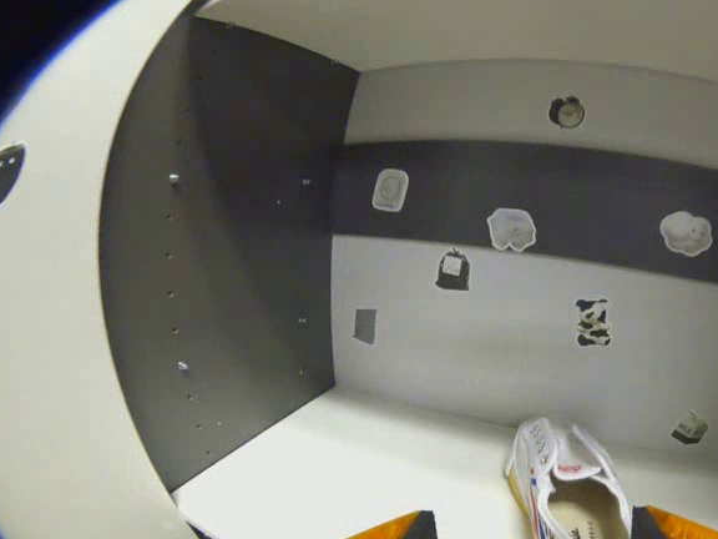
Operator: From the camera, how far is the spot at column 502, row 101 in mm?
Robot: 338
Operator: how far away is the spot at column 384, row 474 from the camera in this shot
Give it in mm.
Robot: 301
Operator: I need the actual distance from the spot at column 473, row 122 to the spot at column 320, row 457, not the on-screen one. Give it in mm.
Robot: 381
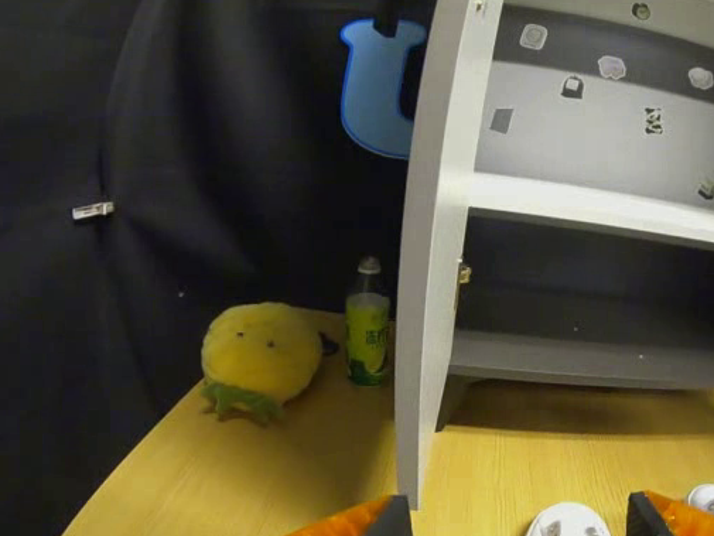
Operator: From the camera, how far is the spot at column 676, row 289 in mm?
Robot: 614
Operator: how far away is the spot at column 539, row 166 from the camera in this shot
Give it in mm.
Robot: 654
Operator: I need the actual distance from the spot at column 676, row 289 to the spot at column 218, row 163, not the on-screen one. Give it in mm.
Robot: 902
